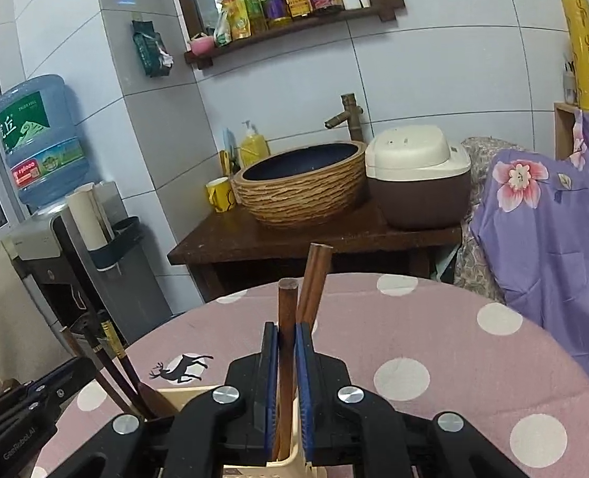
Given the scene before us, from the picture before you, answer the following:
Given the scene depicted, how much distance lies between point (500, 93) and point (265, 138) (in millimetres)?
855

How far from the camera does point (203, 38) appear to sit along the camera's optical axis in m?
0.916

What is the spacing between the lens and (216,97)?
43.54 inches

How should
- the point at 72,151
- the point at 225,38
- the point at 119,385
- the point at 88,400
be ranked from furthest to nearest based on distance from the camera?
the point at 225,38 → the point at 72,151 → the point at 88,400 → the point at 119,385

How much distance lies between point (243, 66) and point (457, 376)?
1109mm

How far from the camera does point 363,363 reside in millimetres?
397

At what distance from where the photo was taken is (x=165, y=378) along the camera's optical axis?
1.470 ft

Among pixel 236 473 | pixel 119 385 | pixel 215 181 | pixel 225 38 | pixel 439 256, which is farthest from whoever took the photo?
pixel 215 181

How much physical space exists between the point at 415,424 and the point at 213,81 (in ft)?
4.058

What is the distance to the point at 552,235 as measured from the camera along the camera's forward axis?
1.695ft

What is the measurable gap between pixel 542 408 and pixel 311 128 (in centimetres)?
103.8

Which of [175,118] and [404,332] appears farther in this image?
[175,118]

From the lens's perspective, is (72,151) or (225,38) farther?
(225,38)

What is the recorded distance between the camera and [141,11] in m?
0.787

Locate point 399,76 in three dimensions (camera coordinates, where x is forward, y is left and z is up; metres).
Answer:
(0.919, -0.342, 0.530)

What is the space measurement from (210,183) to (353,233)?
1.979 ft

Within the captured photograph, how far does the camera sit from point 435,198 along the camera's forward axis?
602mm

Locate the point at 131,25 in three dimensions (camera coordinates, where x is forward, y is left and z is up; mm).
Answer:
(755, 500, 677)

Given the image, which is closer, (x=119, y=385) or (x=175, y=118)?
(x=119, y=385)

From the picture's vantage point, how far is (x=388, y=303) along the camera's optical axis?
490mm

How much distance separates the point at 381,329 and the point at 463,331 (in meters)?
0.120

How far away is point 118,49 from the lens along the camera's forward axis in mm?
719

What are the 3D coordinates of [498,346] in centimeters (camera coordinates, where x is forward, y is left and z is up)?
(34.6, -26.9, -13.8)
